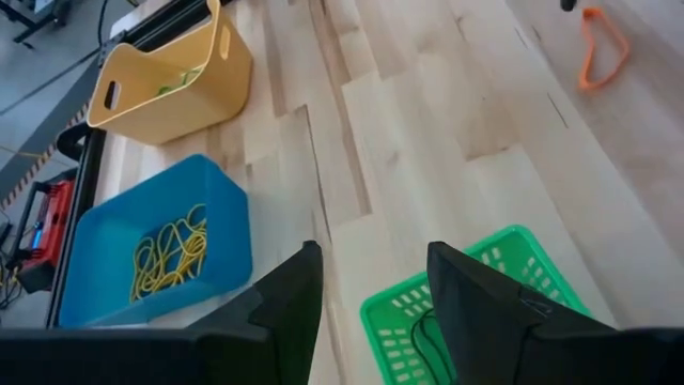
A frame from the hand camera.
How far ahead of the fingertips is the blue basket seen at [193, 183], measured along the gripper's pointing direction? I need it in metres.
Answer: 0.252
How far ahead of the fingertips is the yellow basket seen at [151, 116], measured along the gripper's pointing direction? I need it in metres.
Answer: 0.313
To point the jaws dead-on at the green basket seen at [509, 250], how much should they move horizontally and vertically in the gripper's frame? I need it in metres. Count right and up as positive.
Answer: 0.089, -0.048
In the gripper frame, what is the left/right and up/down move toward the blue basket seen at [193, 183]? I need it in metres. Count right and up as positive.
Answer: -0.171, -0.057
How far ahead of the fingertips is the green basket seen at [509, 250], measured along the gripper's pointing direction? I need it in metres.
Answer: 0.090
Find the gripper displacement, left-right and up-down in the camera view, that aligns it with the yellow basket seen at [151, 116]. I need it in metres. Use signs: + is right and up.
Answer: -0.238, 0.006
